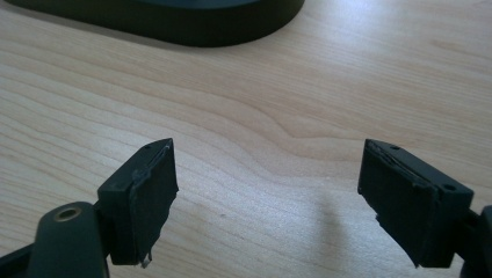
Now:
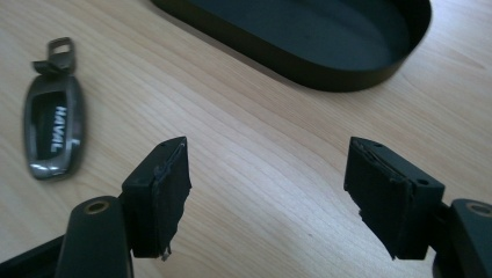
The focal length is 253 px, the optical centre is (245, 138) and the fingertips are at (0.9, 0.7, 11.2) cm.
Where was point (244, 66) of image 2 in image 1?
[121, 42]
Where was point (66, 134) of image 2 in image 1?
out of view
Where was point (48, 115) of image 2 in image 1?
out of view
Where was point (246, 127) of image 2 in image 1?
[127, 106]
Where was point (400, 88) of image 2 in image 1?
[305, 26]
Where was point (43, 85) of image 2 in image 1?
out of view
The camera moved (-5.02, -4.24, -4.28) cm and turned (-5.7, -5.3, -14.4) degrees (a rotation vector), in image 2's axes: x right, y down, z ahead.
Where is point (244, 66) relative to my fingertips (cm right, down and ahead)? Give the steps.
In image 1: (121, 42)
Lens distortion: small
Corrected for the turn = (121, 42) rotated by (5.7, 5.3, 14.4) degrees = (174, -10)
Shift in y = -10 - 66 = -76 px
Pixels from centre = -10 - 138 = -148 px
Depth = (focal length · move down - pixels from centre · move ahead) / shift = (253 · (-4.24) - (-148) · (-4.28)) / (-76) = (-1072.72 - 633.44) / (-76) = -1706.16 / (-76) = 22.4 cm
Right of the camera = (x - centre x) · depth / focal length = (244 - 245) · 22.4 / 253 = -0.1 cm
Down from the camera = (y - centre y) · depth / focal length = (66 - 138) · 22.4 / 253 = -6.4 cm
Offset = (right, down, depth) - fingertips = (-0.1, -6.4, 22.4) - (0.9, 0.7, 11.2) = (-1.0, -7.1, 11.2) cm
Between the fingers? no
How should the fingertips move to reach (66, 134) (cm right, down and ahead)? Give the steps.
In image 1: out of view, so can't triangulate
Estimated depth ≈ 18.1 cm
Right of the camera = (x - centre x) · depth / focal length = (66 - 245) · 18.1 / 253 = -12.8 cm
Down from the camera = (y - centre y) · depth / focal length = (134 - 138) · 18.1 / 253 = -0.3 cm
Offset = (right, down, depth) - fingertips = (-12.8, -0.3, 18.1) - (0.9, 0.7, 11.2) = (-13.7, -1.0, 6.9) cm
Between the fingers? no
